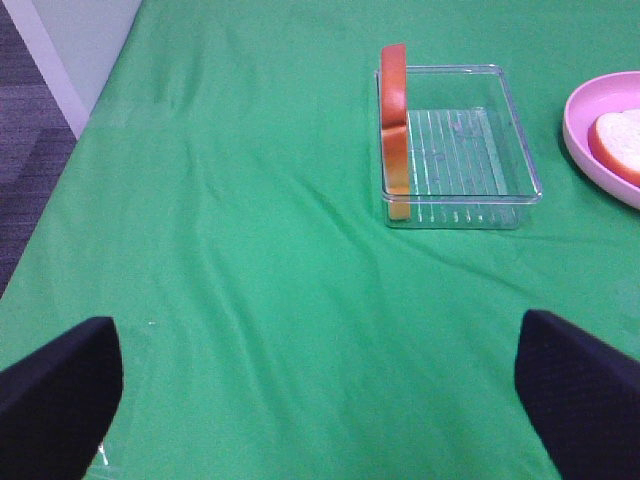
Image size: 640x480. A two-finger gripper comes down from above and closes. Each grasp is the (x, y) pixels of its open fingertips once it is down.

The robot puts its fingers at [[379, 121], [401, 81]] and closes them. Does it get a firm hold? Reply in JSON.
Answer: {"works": false, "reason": "too_narrow"}

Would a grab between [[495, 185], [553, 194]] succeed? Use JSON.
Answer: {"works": true}

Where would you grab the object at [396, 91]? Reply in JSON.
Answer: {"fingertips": [[356, 96], [426, 104]]}

